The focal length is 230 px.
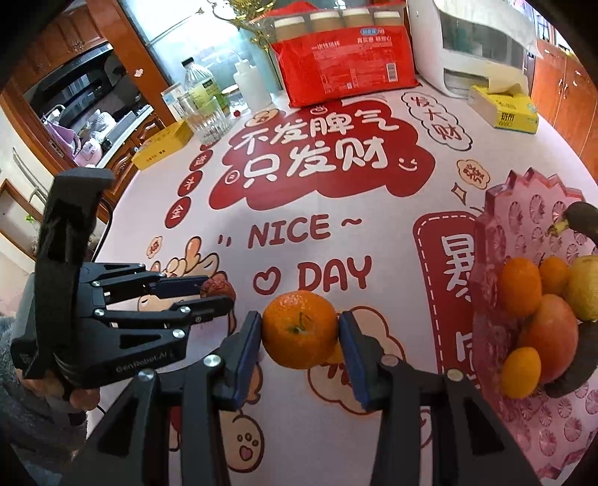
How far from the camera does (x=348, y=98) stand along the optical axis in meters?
0.372

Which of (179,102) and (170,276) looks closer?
(170,276)

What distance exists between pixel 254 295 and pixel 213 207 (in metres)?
0.158

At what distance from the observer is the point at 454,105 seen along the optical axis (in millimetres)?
295

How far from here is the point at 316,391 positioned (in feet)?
0.536

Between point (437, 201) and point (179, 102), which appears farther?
point (179, 102)

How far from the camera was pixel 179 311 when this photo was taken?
0.136 metres

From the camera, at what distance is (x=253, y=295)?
0.221 meters

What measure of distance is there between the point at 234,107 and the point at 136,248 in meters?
0.406

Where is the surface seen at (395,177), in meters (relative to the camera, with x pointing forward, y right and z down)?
(0.244, 0.115, -0.095)

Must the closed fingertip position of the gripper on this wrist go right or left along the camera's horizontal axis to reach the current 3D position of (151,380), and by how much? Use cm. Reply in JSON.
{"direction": "left", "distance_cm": 5.5}

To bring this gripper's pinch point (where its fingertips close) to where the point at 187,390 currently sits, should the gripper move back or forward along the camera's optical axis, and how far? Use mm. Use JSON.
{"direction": "back", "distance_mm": 70}

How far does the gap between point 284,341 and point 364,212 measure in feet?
0.566

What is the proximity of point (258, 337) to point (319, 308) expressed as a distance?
3.4 centimetres

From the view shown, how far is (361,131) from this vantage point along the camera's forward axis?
30.4cm

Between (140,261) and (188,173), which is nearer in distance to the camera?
(140,261)

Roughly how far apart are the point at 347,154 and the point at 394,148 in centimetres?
6.9

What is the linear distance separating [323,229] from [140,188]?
48.2cm

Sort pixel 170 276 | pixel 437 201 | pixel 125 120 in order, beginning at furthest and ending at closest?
pixel 125 120 → pixel 170 276 → pixel 437 201

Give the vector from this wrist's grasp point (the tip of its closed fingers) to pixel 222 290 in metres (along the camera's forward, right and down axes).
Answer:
(0.056, -0.067, -0.009)

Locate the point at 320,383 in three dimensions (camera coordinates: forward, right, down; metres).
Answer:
(0.166, 0.017, 0.102)

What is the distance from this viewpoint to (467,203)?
0.662 feet

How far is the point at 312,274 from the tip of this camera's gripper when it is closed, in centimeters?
8.9

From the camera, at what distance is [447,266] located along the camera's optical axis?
18.0cm

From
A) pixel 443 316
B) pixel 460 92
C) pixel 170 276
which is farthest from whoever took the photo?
pixel 460 92

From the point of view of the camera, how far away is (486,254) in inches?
4.41

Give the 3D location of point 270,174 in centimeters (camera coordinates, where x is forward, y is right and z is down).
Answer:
(30.6, -4.2, -11.8)
